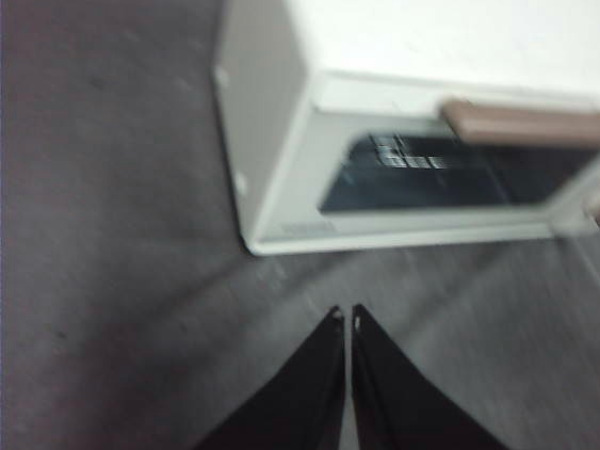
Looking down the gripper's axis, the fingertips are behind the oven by 16 cm.
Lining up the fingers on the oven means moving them 6 cm right and 3 cm up.
